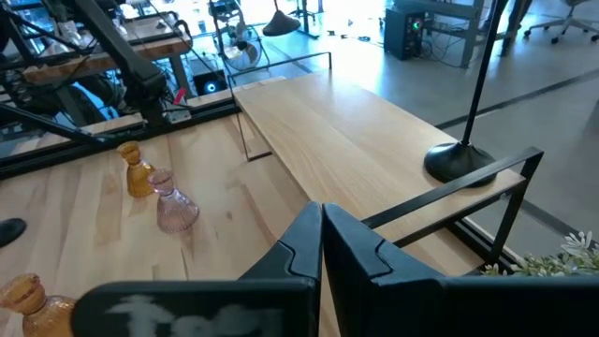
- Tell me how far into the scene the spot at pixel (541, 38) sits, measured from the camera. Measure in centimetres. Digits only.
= 342
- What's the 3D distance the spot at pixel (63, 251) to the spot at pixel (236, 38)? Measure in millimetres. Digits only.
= 3432
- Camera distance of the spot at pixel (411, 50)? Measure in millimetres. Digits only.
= 3384
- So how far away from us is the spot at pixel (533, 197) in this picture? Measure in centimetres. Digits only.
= 158
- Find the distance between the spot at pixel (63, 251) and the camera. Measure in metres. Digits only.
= 0.48
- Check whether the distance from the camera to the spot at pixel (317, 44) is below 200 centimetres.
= no
